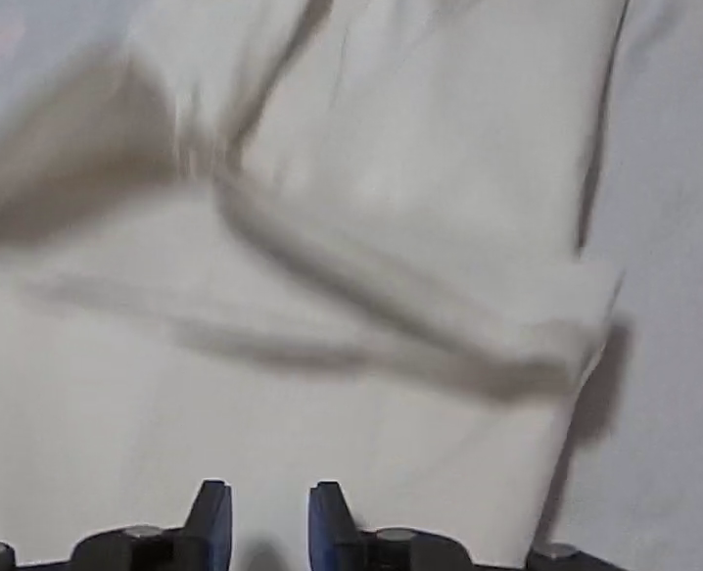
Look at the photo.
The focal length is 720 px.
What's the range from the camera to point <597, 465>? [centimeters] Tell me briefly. 19.7 centimeters.
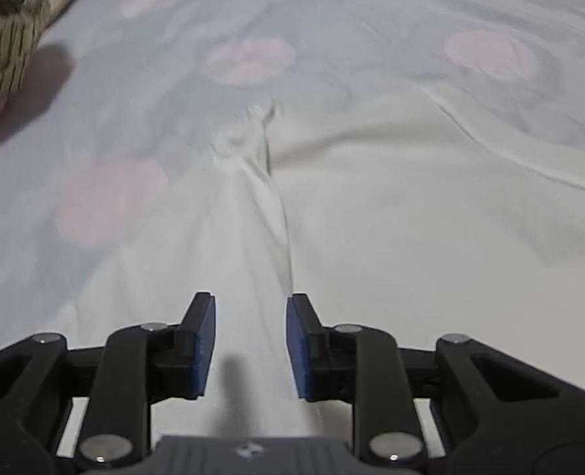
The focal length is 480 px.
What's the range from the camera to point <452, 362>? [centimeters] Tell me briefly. 8.6 centimeters.
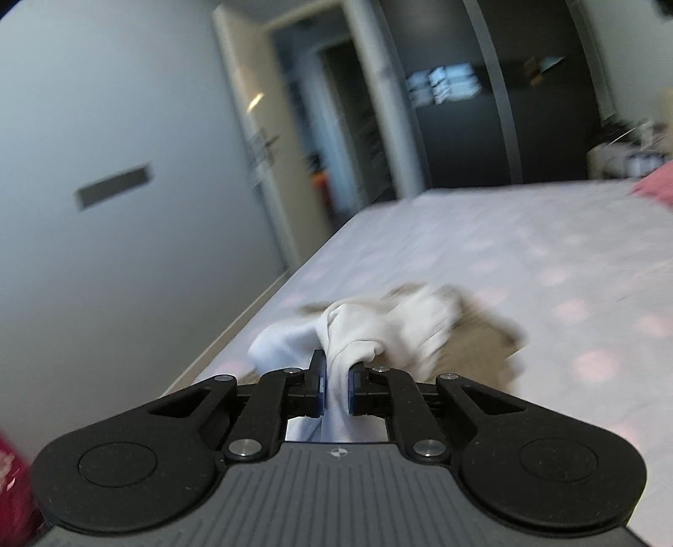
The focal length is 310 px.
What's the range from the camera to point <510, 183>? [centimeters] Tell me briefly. 211.6 centimeters.
